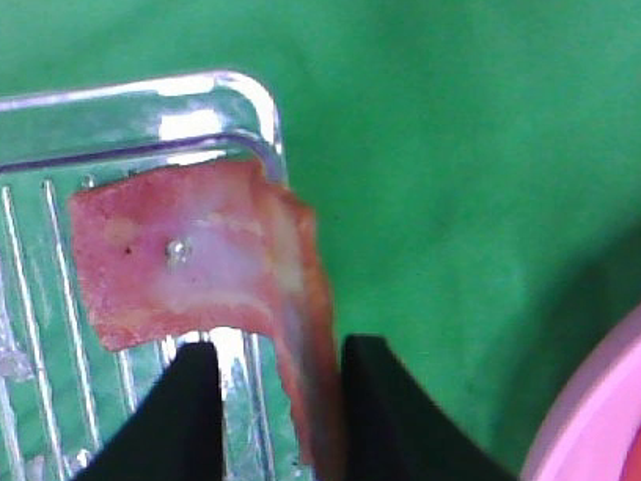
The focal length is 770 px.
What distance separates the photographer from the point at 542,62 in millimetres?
188

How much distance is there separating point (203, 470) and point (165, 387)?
1.4 cm

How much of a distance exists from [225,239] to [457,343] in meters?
0.07

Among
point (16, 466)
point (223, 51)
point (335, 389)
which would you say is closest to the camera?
point (335, 389)

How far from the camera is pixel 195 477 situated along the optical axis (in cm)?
9.8

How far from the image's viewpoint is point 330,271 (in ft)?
0.65

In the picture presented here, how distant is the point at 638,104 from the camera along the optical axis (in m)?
0.19

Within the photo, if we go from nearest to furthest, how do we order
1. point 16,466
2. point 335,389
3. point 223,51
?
point 335,389
point 223,51
point 16,466

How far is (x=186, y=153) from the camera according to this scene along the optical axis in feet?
0.62

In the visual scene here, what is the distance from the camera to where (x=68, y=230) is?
0.636ft

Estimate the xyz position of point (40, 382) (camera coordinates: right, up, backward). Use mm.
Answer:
(-74, -37, -203)

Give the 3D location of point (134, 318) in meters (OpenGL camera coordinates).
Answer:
(-0.047, -0.020, -0.197)

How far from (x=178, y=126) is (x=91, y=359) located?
65 millimetres

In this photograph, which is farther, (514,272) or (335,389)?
(514,272)

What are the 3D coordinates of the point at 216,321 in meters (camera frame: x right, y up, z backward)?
(-0.027, -0.021, -0.198)

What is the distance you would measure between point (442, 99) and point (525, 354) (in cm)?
6.9

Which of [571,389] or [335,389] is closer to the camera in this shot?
[335,389]

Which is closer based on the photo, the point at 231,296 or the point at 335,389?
the point at 335,389

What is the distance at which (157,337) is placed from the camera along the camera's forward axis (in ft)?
0.65

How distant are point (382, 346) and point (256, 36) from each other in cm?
9.8

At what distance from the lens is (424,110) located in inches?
7.47

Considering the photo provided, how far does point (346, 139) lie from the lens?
19.1 centimetres

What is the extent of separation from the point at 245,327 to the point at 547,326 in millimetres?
77
